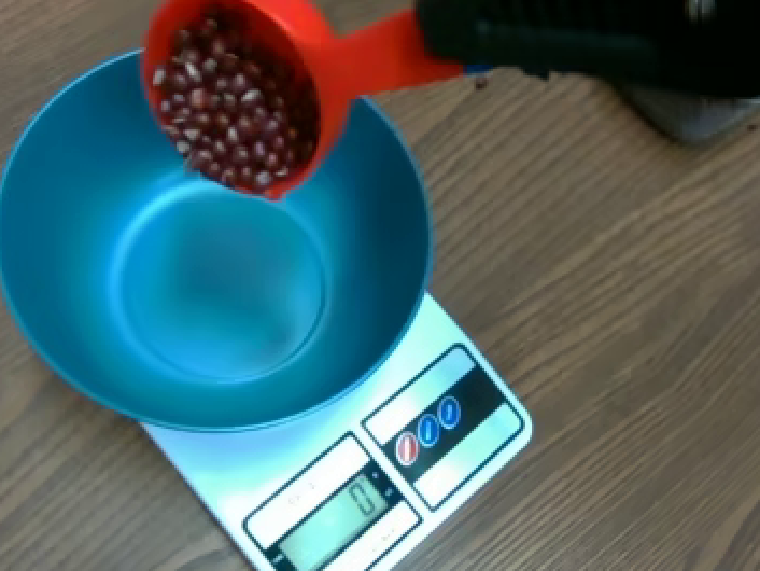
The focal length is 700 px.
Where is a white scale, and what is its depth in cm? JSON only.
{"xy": [328, 490], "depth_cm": 32.8}
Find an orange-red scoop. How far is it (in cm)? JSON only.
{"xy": [371, 61], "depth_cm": 18.2}
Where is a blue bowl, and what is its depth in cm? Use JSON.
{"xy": [214, 304], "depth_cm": 32.5}
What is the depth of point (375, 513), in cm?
33.1
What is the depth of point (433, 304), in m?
0.36
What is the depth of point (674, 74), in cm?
15.0
